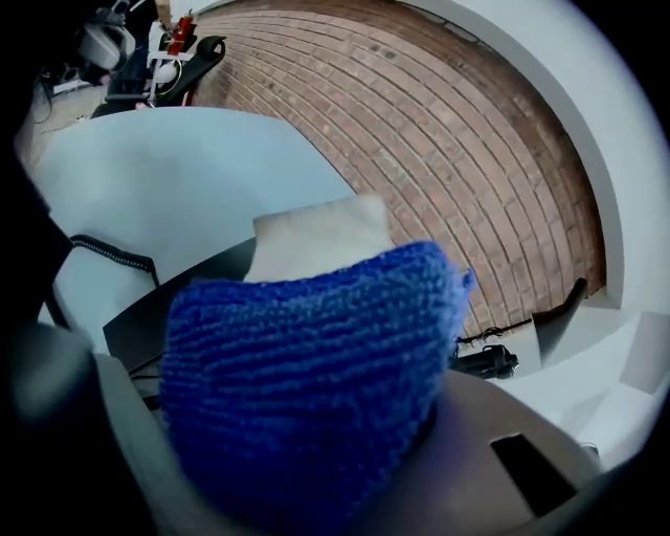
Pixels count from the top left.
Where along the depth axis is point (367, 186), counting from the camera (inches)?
19.7
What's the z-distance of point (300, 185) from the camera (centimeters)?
34.8
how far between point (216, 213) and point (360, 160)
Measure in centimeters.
47.5
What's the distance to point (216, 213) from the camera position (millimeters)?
191
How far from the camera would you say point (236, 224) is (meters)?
0.205
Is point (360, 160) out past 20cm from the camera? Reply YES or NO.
YES.
